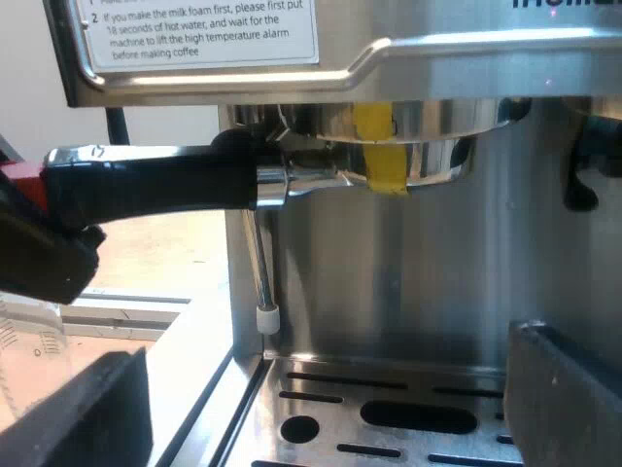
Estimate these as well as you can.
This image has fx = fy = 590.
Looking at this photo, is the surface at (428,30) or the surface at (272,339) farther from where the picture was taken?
The surface at (272,339)
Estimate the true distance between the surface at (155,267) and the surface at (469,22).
19.7 inches
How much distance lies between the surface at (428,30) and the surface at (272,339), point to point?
8.9 inches
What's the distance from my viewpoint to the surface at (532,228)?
11.5 inches
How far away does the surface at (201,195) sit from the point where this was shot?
8.9 inches
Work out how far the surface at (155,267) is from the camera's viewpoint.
23.7 inches
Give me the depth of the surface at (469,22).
6.0 inches
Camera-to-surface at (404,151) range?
8.4 inches
